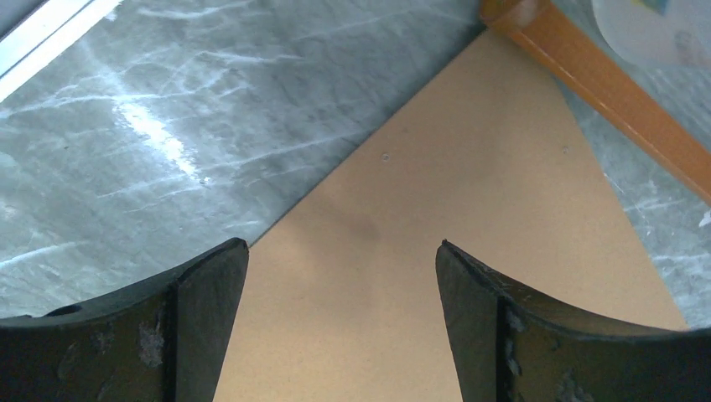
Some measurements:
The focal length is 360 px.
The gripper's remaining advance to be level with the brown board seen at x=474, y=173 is 6.9 centimetres.
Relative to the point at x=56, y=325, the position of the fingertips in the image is higher.
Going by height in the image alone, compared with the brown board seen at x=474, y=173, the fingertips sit lower.
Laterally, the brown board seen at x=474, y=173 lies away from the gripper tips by 7.7 centimetres right.
